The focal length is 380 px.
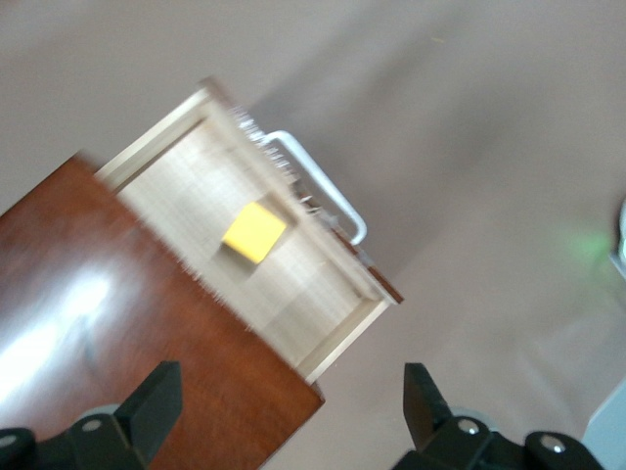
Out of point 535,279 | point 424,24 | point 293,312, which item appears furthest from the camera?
point 535,279

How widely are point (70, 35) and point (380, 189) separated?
1.655 ft

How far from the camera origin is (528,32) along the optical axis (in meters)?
0.655

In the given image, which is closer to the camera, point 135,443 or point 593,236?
point 135,443

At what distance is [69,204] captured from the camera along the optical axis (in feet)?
1.125

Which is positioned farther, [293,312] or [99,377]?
[293,312]

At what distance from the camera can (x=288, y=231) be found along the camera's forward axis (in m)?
0.472

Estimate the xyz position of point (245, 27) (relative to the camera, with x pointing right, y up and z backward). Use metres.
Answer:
(-0.108, 0.322, -0.573)

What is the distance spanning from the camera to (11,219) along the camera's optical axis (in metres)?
0.336

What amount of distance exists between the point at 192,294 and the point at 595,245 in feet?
2.334

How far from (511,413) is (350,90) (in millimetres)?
624

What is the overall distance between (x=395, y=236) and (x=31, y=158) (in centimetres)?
54.9

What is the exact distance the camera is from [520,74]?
0.655m

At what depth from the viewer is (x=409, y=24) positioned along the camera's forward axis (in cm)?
61.8

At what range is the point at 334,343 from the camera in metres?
0.447

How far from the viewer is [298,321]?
1.558 feet

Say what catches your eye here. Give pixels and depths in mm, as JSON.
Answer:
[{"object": "block", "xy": [255, 232], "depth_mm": 414}, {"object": "drawer", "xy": [322, 314], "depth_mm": 479}, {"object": "handle", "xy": [328, 191], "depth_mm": 602}]

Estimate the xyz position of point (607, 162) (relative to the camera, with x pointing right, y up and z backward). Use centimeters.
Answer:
(53.6, 14.2, -69.0)
